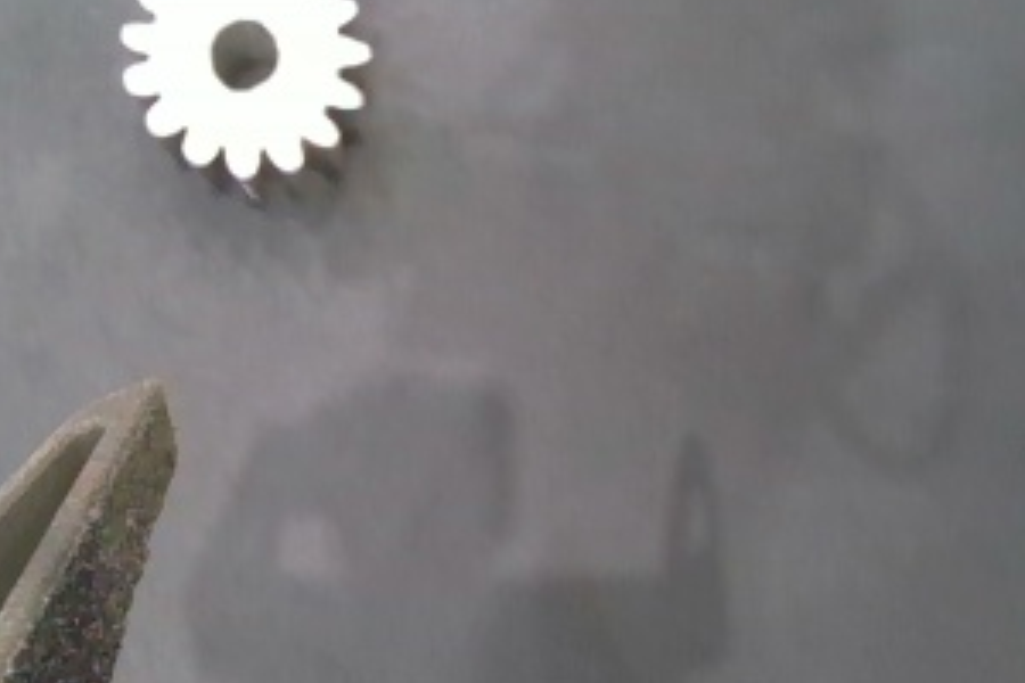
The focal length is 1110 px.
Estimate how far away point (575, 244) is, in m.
0.27
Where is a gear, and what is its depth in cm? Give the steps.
Pixel: (247, 49)
Opposite edges: (142, 1), (337, 108)
Apparent size = √((337 − 142)² + (108 − 1)²) = 222 px
Real size ≈ 4.7 cm
Depth = focal length × real size ÷ apparent size = 1110 × 4.7 ÷ 222 = 23.5 cm
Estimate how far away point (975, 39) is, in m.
0.28
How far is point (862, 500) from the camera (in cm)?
28.7
